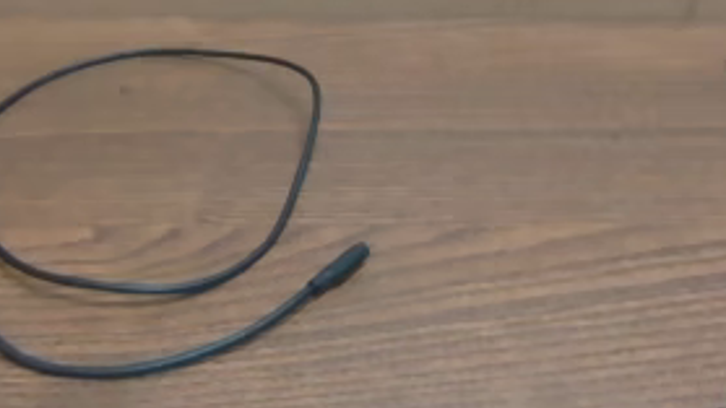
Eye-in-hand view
**Camera-to-spot at (x=503, y=68) range?**
Close to 55.5 cm.

**Give me the depth of the spot at (x=365, y=326).**
I'd estimate 35.2 cm.

**If I'm looking through this camera, how far away is the spot at (x=474, y=227)?**
I'd say 41.1 cm.

**Camera distance of the spot at (x=360, y=115)?**
Approximately 49.5 cm.

**What's the distance to the spot at (x=555, y=375) from the camera position?**
It's 33.6 cm away.

**Out of the spot at (x=381, y=167) and the spot at (x=644, y=281), which is closer in?**
The spot at (x=644, y=281) is the nearer one.

